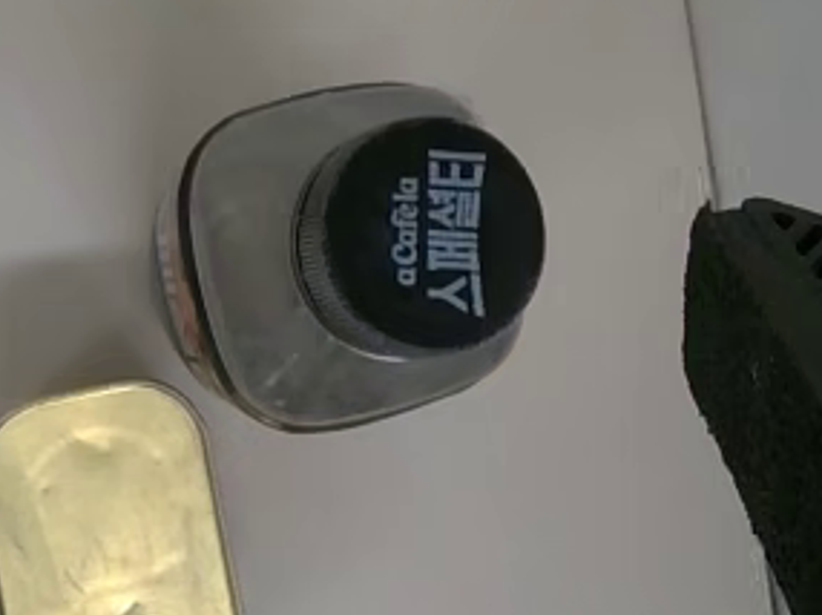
1. Determine whether the black cap is narrower than 2.1 inches.
yes
2. From the camera, how far is the black cap? Roughly is fine.
7 inches
3. Distance of the gold-topped tin from the lens? Roughly is fine.
11 inches
